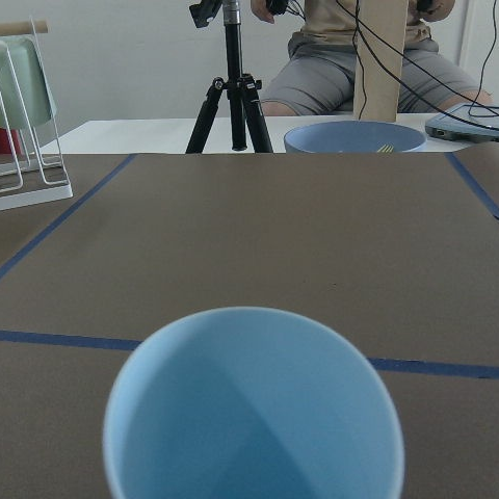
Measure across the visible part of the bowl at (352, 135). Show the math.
Real span ≈ 19.5 cm
Edge pixels: (285, 136), (425, 136)
Apparent span = 425 - 285 = 140 px
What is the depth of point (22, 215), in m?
0.489
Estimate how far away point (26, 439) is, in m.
0.236
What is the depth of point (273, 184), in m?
0.523
